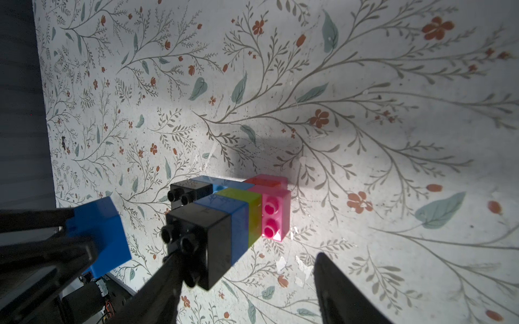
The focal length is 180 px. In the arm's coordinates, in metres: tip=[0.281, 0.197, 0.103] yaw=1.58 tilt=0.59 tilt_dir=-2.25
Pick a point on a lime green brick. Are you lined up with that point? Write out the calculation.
Lime green brick: at (249, 197)
Spot straight below the gripper: (278, 230)
Error right in the image ~ -0.017 m
Error up in the image ~ 0.024 m
Image right, in the arm's axes = (cos(yaw), sin(yaw)) = (cos(1.58), sin(1.58)) = (-0.009, 1.000)
Image up, in the arm's axes = (-sin(yaw), cos(yaw)) = (-1.000, -0.009)
Move = error right * image right + error up * image up = -0.017 * (-0.009, 1.000) + 0.024 * (-1.000, -0.009) = (-0.024, -0.017) m
Goal = tip + move = (0.281, 0.197) + (-0.024, -0.017) = (0.257, 0.180) m
Length of the move = sqrt((-0.024)**2 + (-0.017)**2) = 0.029 m
Lined up (within 0.02 m)? 0.029 >= 0.02, so no
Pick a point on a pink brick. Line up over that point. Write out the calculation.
Pink brick: at (274, 196)
Spot straight below the gripper: (278, 230)
Error right in the image ~ -0.004 m
Error up in the image ~ 0.023 m
Image right, in the arm's axes = (cos(yaw), sin(yaw)) = (cos(1.58), sin(1.58)) = (-0.009, 1.000)
Image up, in the arm's axes = (-sin(yaw), cos(yaw)) = (-1.000, -0.009)
Move = error right * image right + error up * image up = -0.004 * (-0.009, 1.000) + 0.023 * (-1.000, -0.009) = (-0.023, -0.004) m
Goal = tip + move = (0.281, 0.197) + (-0.023, -0.004) = (0.258, 0.193) m
Length of the move = sqrt((-0.023)**2 + (-0.004)**2) = 0.023 m
Lined up before moving (within 0.02 m)? 0.023 >= 0.02, so no
